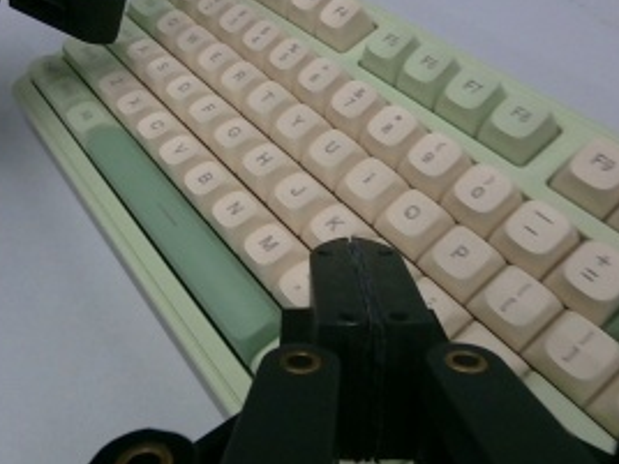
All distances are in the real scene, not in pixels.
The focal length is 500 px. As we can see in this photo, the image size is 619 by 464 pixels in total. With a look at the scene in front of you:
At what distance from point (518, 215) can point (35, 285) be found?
0.180 meters

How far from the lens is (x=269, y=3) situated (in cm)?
22.4

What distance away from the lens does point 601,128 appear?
0.157 meters

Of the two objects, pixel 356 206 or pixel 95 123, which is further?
pixel 95 123

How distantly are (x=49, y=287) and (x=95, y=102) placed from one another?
0.262 ft

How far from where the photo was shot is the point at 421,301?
0.076 m

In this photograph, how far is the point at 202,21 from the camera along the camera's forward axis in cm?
22.9

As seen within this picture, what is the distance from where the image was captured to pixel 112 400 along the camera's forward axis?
0.166 meters

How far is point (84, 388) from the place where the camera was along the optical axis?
170 mm

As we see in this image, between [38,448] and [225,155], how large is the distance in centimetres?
11.7

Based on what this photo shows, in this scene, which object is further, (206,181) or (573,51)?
(573,51)

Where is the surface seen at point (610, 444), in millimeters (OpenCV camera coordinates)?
(67, 48, 111)

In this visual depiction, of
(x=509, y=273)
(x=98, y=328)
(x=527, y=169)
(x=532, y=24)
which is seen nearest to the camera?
(x=509, y=273)

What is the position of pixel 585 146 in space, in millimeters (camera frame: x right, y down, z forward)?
(79, -24, 144)

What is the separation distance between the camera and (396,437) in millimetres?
72

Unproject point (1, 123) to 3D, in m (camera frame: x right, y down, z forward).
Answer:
(-0.162, -0.057, 0.263)

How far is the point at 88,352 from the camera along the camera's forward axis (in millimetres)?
178

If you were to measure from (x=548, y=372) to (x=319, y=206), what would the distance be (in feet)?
0.259

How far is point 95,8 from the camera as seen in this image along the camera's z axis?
0.624 ft

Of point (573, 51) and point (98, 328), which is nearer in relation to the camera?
point (98, 328)

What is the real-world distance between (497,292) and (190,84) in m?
0.143

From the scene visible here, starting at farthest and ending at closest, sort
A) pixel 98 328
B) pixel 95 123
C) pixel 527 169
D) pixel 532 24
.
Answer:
pixel 532 24 → pixel 95 123 → pixel 98 328 → pixel 527 169

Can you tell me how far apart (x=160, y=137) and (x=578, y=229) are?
0.145m
